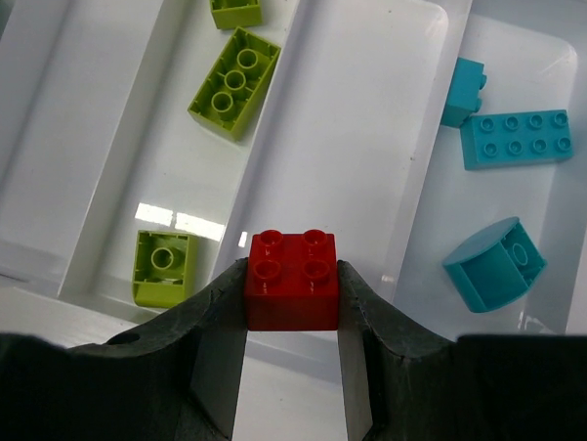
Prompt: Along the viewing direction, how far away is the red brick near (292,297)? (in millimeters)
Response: 123

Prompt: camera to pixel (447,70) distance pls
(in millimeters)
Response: 236

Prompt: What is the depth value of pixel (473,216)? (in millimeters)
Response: 255

